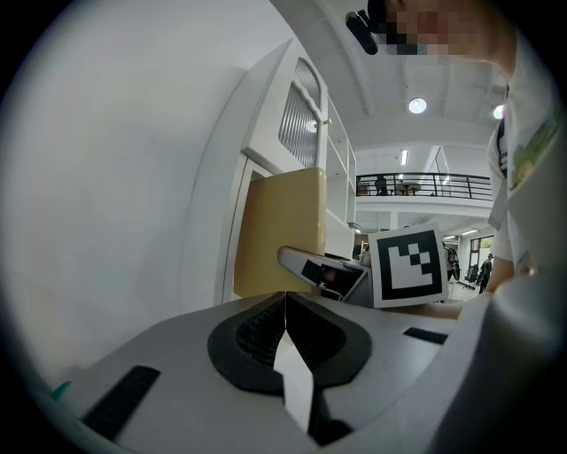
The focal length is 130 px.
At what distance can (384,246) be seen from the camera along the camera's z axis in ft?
0.31

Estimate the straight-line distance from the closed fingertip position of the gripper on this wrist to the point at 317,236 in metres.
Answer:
0.09

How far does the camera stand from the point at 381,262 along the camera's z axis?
0.308ft

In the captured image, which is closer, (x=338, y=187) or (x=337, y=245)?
(x=338, y=187)

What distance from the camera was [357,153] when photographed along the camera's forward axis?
3.52 metres

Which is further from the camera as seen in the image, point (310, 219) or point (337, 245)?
point (337, 245)

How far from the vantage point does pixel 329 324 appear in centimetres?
6.2

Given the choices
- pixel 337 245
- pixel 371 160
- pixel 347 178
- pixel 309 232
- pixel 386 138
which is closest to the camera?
pixel 309 232

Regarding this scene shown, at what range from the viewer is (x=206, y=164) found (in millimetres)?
300

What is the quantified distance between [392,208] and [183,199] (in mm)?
4652

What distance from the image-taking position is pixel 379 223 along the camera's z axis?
3.72 m

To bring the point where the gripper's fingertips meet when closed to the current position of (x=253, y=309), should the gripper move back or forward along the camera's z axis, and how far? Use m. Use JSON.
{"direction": "back", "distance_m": 0.034}

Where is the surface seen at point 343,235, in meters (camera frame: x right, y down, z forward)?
(0.478, 0.069, 1.032)

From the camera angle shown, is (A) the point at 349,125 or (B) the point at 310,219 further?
(A) the point at 349,125

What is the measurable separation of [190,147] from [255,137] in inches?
10.17

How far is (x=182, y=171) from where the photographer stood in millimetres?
299

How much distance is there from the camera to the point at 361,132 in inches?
104.82

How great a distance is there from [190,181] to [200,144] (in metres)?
0.12

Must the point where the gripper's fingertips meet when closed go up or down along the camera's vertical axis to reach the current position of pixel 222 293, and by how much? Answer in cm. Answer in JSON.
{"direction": "down", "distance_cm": 4.9}

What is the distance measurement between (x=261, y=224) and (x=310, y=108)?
43.1cm

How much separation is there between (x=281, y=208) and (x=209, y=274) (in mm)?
155

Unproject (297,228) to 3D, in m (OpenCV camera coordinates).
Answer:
(0.019, 0.002, 0.192)

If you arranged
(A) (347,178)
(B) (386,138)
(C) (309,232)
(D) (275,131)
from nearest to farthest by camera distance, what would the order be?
(C) (309,232) → (D) (275,131) → (A) (347,178) → (B) (386,138)

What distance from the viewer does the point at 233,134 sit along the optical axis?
8.89 inches

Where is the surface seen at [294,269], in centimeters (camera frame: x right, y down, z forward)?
(1.3, 5.2, 16.1)

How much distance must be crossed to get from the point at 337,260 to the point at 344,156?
2.913 feet

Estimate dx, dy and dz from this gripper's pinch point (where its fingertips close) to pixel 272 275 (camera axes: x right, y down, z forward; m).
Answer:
(-0.027, 0.023, 0.092)
